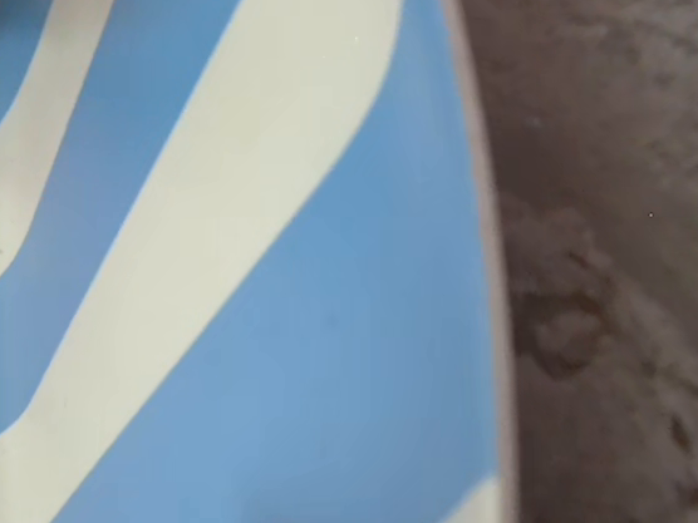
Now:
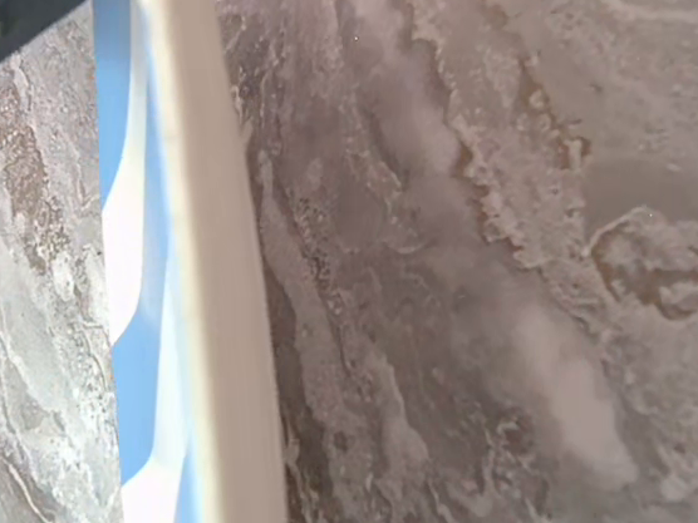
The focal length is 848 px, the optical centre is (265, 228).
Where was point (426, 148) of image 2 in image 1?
hidden
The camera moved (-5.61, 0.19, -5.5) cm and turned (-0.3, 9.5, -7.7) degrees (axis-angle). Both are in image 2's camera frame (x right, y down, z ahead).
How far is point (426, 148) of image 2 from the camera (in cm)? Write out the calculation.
In image 1: hidden, so can't triangulate
Estimated depth ≈ 18.4 cm
